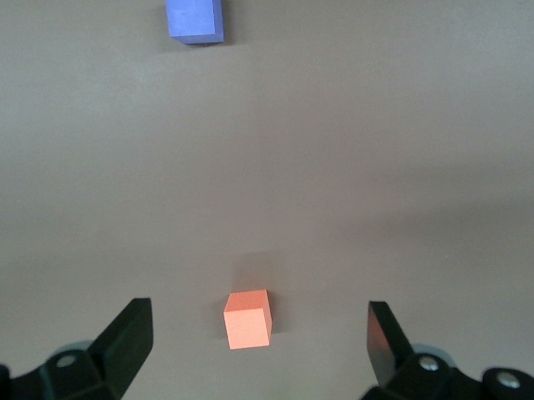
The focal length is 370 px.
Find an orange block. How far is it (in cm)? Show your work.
Location: (248, 319)
Opposite edges: (244, 291), (250, 346)
Size in the image = √((250 - 244)² + (346 - 291)²) = 55 px
Actual size ≈ 8.2 cm
Distance = focal length × actual size / size in the image = 370 × 8.2 / 55 = 55.2 cm
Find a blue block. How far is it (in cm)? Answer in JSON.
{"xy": [193, 7], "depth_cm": 45.6}
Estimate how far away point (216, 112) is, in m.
0.54
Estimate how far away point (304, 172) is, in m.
0.56
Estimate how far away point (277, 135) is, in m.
0.55
